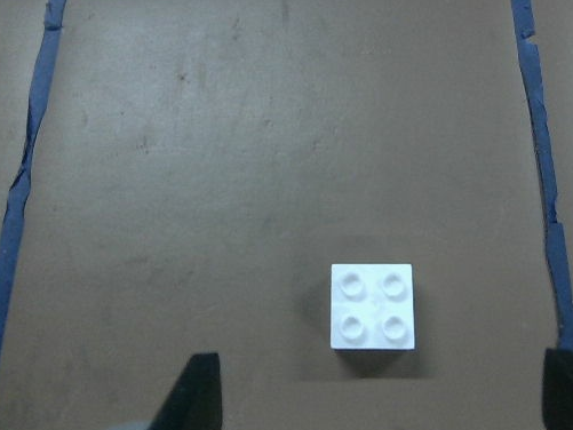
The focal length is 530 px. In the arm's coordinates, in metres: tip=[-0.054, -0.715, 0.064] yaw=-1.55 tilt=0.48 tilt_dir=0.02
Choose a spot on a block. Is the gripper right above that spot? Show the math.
Block: pixel (372, 299)
Where the gripper would land: (370, 368)
Offset right in the image ≈ 0.000 m
Offset up in the image ≈ 0.024 m
Image right, in the arm's axes = (cos(yaw), sin(yaw)) = (cos(-1.55), sin(-1.55)) = (0.021, -1.000)
Image up, in the arm's axes = (-sin(yaw), cos(yaw)) = (1.000, 0.021)
Move = offset right · image right + offset up · image up = 0.000 · (0.021, -1.000) + 0.024 · (1.000, 0.021) = (0.024, 0.001) m
New position = tip + move = (-0.054, -0.715) + (0.024, 0.001) = (-0.030, -0.714) m
Distance to move = √(0.024² + 0.001²) = 0.024 m
Lined up (within 0.02 m)? 0.024 ≥ 0.02, so no
